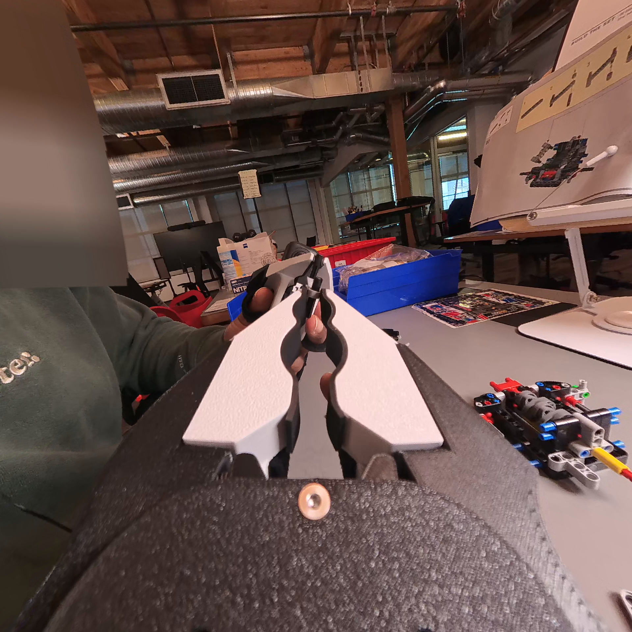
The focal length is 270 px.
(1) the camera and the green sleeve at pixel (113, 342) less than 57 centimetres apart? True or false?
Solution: true
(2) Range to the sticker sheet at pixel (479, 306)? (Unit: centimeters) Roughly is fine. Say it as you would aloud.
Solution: fifty-three centimetres
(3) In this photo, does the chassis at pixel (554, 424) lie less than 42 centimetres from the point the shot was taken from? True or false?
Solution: true
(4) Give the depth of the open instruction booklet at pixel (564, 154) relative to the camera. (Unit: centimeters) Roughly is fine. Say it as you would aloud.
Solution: thirty-five centimetres
